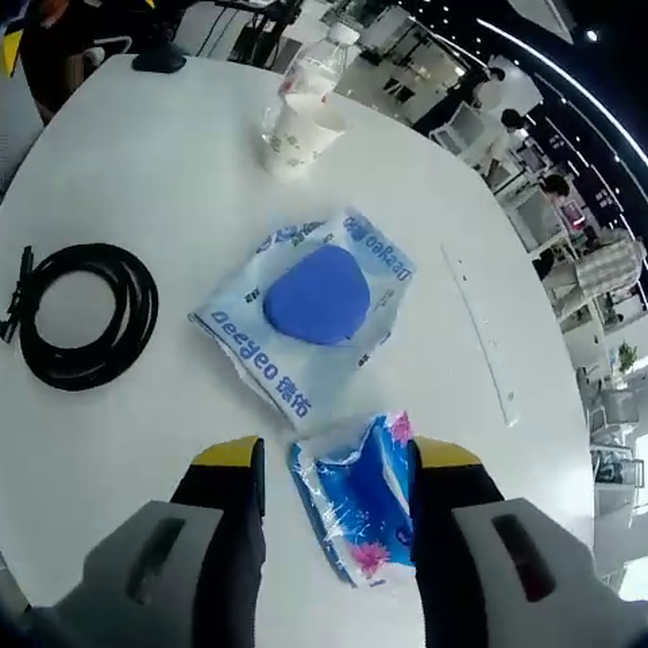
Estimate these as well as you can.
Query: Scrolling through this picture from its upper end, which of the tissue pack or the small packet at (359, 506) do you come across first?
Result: The tissue pack.
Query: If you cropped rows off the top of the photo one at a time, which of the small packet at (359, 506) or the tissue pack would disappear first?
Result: The tissue pack.
